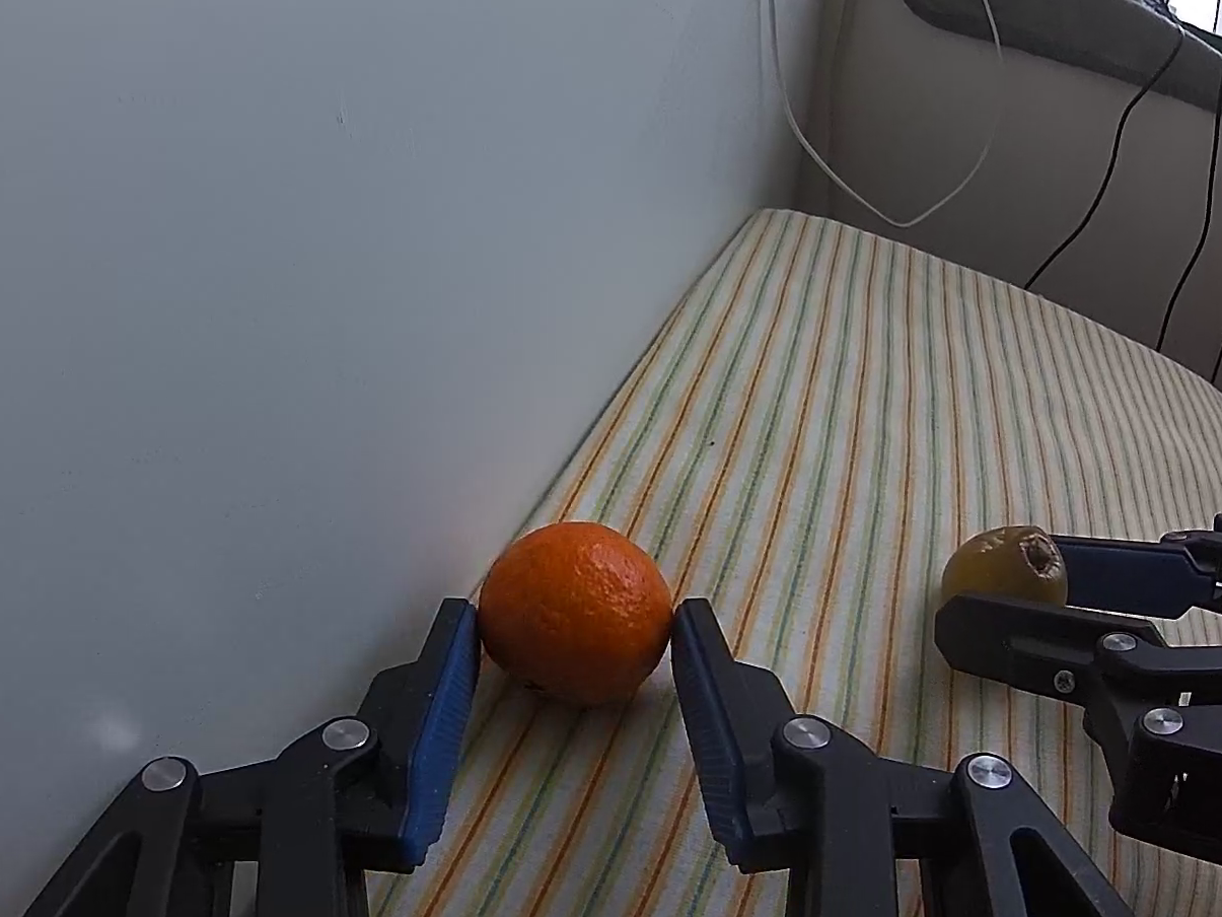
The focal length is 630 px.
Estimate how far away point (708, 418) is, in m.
0.185
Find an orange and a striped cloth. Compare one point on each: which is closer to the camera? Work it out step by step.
Orange: at (575, 628), depth ≈ 10.8 cm
Striped cloth: at (842, 410), depth ≈ 18.7 cm
Compare the depths: 10.8 < 18.7
Answer: orange
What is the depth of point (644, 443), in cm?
17.8
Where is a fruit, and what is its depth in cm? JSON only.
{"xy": [999, 567], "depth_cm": 11.8}
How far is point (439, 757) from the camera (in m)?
0.081
